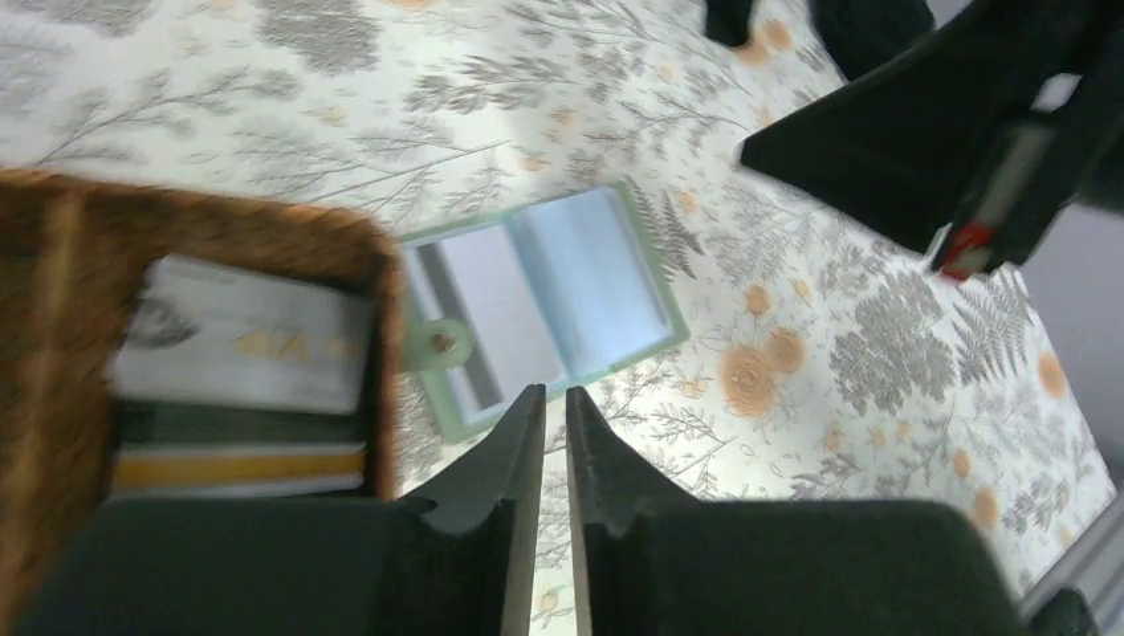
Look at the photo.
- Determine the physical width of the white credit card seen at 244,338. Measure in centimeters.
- 5.5 centimetres
